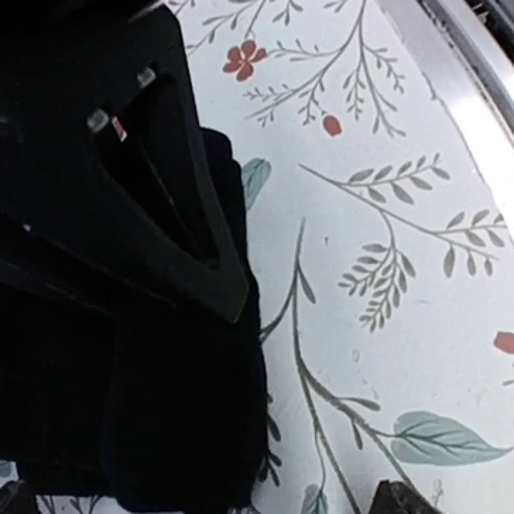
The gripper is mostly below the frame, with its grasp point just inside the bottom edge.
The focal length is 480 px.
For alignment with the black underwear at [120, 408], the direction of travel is left.
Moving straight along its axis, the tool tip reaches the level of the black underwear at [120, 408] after 3 cm.
